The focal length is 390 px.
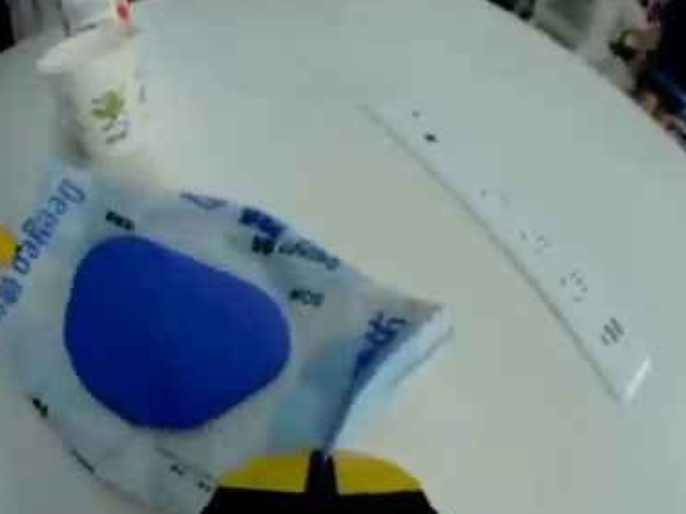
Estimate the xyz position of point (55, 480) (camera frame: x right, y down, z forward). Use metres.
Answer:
(-0.127, 0.099, 0.115)

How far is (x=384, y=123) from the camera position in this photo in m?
0.297

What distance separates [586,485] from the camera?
0.495 ft

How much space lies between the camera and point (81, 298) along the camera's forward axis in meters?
0.151

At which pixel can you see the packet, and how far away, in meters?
(166,338), 0.146 meters

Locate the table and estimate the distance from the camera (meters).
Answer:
[314,108], 0.295 meters

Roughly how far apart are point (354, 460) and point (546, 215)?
0.244m

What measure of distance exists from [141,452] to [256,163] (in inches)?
7.37

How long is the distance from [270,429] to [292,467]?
0.051 m

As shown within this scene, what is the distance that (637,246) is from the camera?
0.893 feet

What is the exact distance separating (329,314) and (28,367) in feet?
0.500

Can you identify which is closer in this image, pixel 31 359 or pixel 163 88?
pixel 31 359

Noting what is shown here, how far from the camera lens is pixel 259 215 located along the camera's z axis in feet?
0.622

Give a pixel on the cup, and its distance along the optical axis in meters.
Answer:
[104, 92], 0.191 meters

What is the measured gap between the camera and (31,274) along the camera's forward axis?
152 mm

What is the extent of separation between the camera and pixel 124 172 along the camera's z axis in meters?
0.226

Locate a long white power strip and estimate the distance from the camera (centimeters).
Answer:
(524, 236), 24.7 centimeters

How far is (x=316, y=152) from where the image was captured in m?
0.261

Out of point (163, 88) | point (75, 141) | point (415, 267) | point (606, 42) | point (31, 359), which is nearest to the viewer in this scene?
point (31, 359)

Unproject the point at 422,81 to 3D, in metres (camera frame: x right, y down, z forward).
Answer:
(0.082, -0.178, 0.358)

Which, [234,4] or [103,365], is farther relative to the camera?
[234,4]
